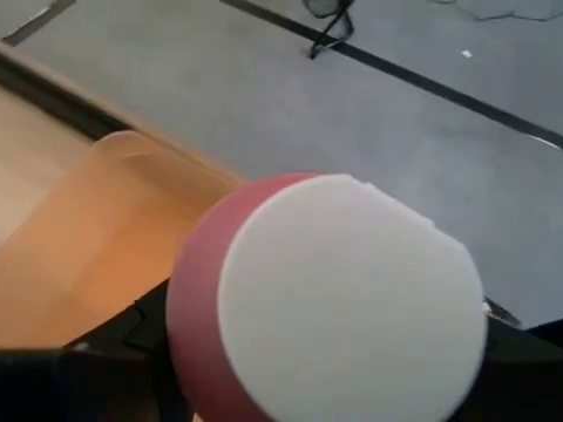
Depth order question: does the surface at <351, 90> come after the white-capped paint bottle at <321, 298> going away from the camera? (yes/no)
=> Yes
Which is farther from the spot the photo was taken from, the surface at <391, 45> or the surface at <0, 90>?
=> The surface at <391, 45>
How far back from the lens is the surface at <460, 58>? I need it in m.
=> 1.65 metres
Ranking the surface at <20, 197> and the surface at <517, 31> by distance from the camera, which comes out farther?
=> The surface at <517, 31>
